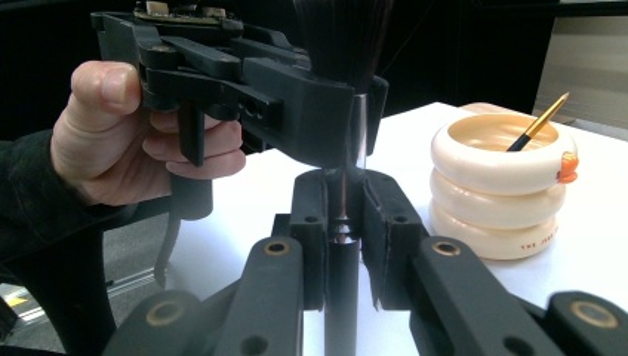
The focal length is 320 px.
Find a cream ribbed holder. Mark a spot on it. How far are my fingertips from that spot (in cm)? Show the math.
Where the fingertips would meet: pixel (339, 196), depth ≈ 11.2 cm
Cream ribbed holder: pixel (498, 189), depth ≈ 22.9 cm
Ahead = object depth - fingertip depth = 22.9 - 11.2 = 11.7 cm
Right of the fingertips ≈ 12.3 cm
Down from the fingertips ≈ 0.2 cm
Straight-line distance = √(ahead² + right² + down²) = √(11.7² + 12.3² + 0.2²) = 17.0 cm
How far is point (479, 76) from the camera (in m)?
1.170
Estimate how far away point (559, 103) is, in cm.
24.6
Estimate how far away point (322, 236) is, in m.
0.071
